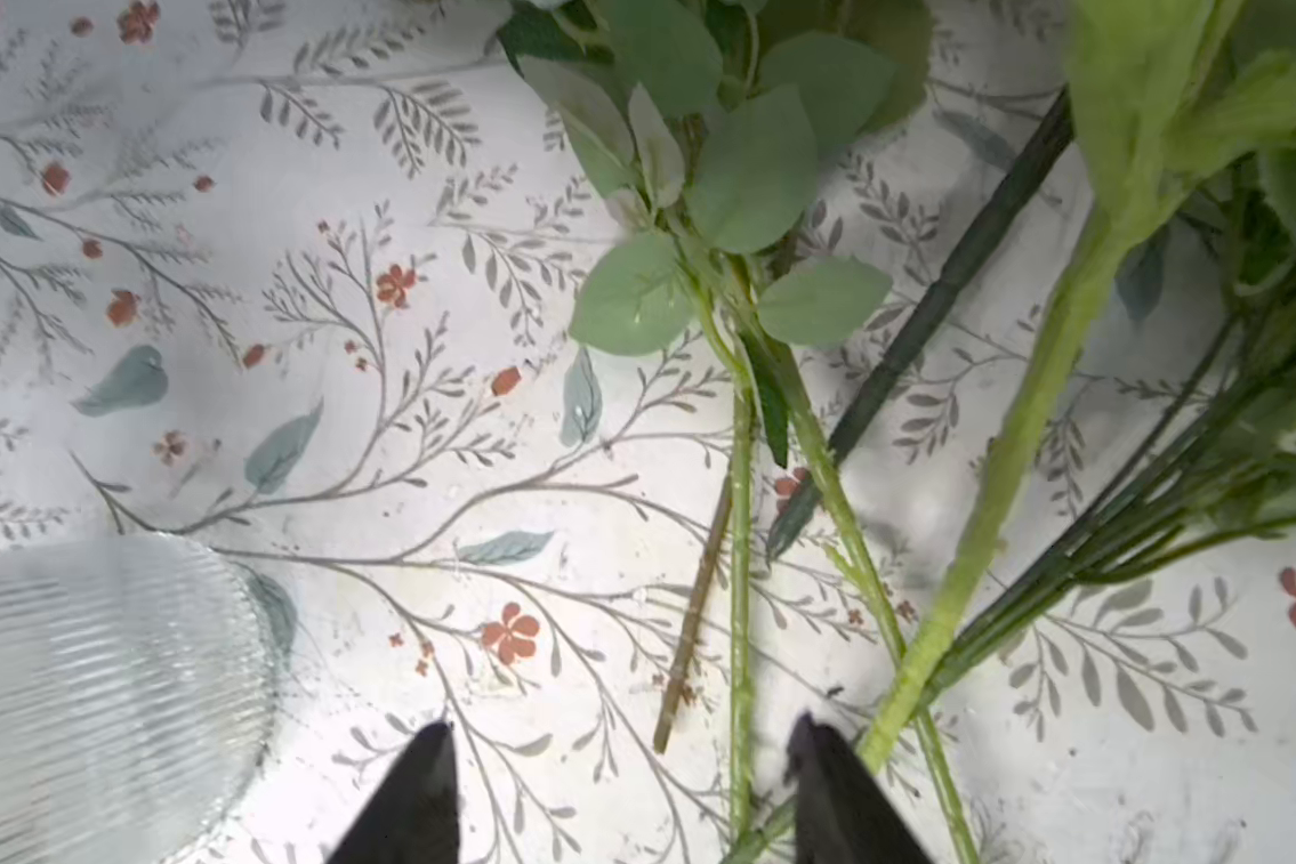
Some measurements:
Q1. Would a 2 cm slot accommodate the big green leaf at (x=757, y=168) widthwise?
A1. No.

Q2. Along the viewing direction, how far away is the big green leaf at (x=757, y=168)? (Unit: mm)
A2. Roughly 197 mm.

